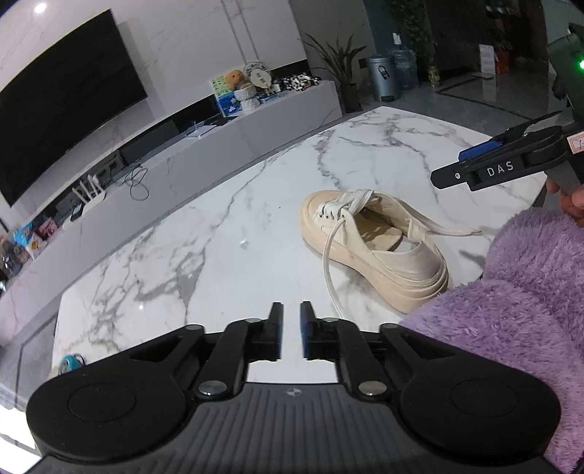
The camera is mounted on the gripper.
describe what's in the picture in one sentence A black gripper is held over a white marble-look surface with a tan and white bag on it, with fuzzy purple fabric and another black gripper at the right and a wall-mounted screen at the upper left.
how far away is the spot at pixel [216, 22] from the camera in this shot 4.3 ft.
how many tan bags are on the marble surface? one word One
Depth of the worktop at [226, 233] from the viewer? 1.7 ft.
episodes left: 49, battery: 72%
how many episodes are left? There are 49 episodes left.
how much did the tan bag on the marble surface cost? Can't tell the bag's price from the photo.
